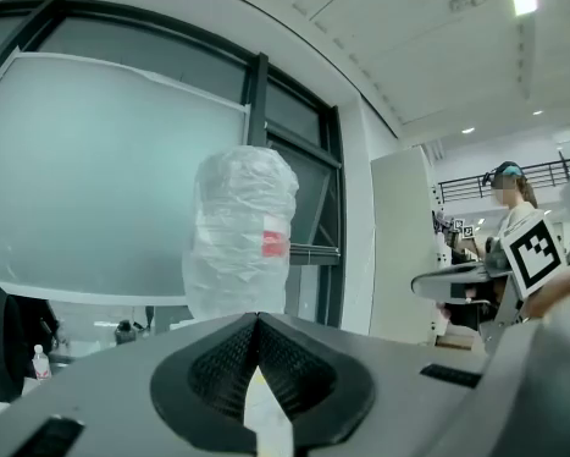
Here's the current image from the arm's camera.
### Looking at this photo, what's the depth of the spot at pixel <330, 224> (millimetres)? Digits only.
1612

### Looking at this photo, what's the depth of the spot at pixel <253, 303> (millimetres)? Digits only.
361

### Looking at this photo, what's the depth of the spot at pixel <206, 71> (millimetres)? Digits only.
956

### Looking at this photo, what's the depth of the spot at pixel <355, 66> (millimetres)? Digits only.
1437

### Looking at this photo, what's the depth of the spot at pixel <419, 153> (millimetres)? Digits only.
1147

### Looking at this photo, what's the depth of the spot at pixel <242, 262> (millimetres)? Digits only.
360

